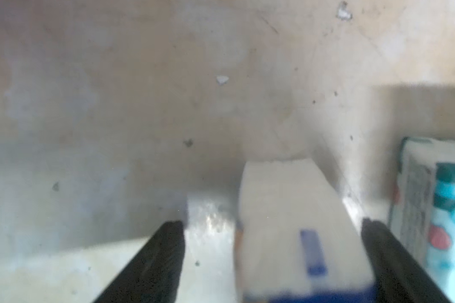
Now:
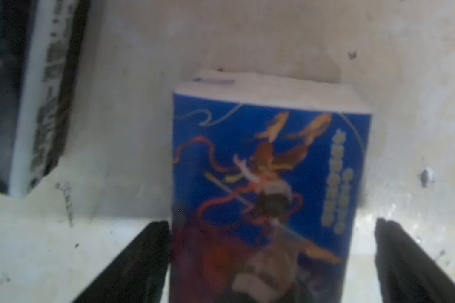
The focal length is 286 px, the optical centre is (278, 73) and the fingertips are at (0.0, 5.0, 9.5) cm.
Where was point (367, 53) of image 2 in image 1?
[203, 138]
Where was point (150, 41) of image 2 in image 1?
out of view
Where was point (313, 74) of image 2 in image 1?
[153, 169]
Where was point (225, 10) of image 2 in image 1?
[45, 128]
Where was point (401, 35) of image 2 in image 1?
[231, 115]
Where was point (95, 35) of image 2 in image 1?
out of view
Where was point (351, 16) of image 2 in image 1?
[177, 107]
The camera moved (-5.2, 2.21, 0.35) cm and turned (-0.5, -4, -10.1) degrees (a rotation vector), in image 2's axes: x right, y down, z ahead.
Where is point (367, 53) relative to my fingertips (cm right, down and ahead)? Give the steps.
In image 1: (203, 138)
Lens distortion: small
Corrected for the turn = (203, 138) rotated by (0.5, 4, 10.1) degrees = (214, 122)
Parallax in x = 214 - 367 = -153 px
Pixels from centre = 214 - 278 = -64 px
Depth = (focal length · move right - pixels from centre · move ahead) / parallax = (286 · (-5.2) - (-64) · 0.35) / (-153) = (-1487.2 - (-22.4)) / (-153) = -1464.8 / (-153) = 9.6 cm
Right of the camera = (x - centre x) · depth / focal length = (367 - 278) · 9.6 / 286 = 3.0 cm
Down from the camera = (y - centre y) · depth / focal length = (53 - 73) · 9.6 / 286 = -0.7 cm
From the fingertips = (right, down, depth) - fingertips = (3.0, -0.7, 9.6) - (0.0, 5.0, 9.5) = (3.0, -5.7, 0.1) cm
Is that point where the fingertips would close? no
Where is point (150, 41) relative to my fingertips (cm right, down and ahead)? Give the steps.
In image 1: out of view, so can't triangulate
Depth ≈ 9.4 cm
Right of the camera = (x - centre x) · depth / focal length = (150 - 278) · 9.4 / 286 = -4.2 cm
Down from the camera = (y - centre y) · depth / focal length = (41 - 73) · 9.4 / 286 = -1.1 cm
From the fingertips = (right, down, depth) - fingertips = (-4.2, -1.1, 9.4) - (0.0, 5.0, 9.5) = (-4.2, -6.1, -0.1) cm
Is that point where the fingertips would close? no
